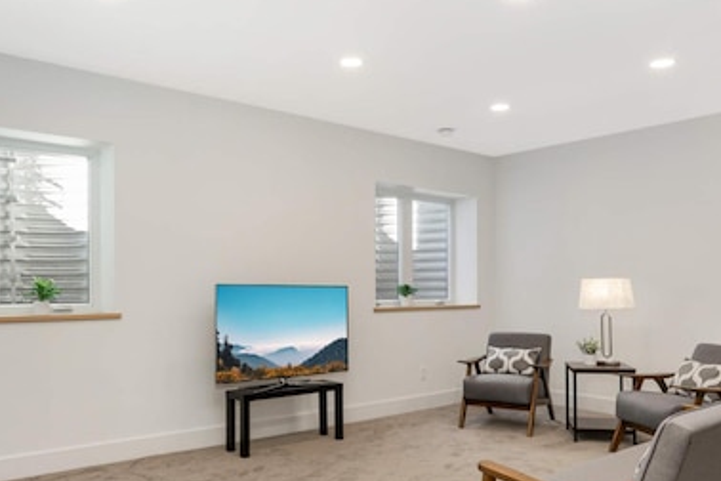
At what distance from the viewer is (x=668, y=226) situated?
5667mm

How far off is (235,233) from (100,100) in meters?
1.31

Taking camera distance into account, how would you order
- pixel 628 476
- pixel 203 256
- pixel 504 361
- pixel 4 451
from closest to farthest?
pixel 628 476 → pixel 4 451 → pixel 203 256 → pixel 504 361

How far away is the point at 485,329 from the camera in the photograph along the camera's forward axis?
22.3 ft

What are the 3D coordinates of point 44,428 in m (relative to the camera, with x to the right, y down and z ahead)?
(-2.01, 1.20, 3.86)

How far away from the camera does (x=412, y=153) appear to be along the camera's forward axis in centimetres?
619

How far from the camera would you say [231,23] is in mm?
3499

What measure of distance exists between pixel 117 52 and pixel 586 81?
3082mm

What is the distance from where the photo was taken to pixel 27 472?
12.3 ft

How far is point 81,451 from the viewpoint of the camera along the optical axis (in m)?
3.97

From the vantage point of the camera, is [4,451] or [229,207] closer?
[4,451]

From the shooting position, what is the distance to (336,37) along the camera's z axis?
145 inches

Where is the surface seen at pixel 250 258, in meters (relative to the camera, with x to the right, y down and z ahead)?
(-0.86, 0.15, 4.91)

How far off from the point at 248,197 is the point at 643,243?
3.56m

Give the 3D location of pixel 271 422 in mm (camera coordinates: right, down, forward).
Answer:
(-712, 1461, 4905)

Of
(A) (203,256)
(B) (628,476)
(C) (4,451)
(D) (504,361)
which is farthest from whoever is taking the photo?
(D) (504,361)

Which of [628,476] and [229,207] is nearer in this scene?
[628,476]

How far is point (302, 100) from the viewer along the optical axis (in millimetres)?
4878

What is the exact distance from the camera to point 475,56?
399 centimetres

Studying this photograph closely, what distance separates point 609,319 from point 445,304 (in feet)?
5.22

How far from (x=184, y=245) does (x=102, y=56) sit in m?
1.35

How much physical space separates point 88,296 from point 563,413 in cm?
430

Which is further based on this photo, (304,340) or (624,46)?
(304,340)
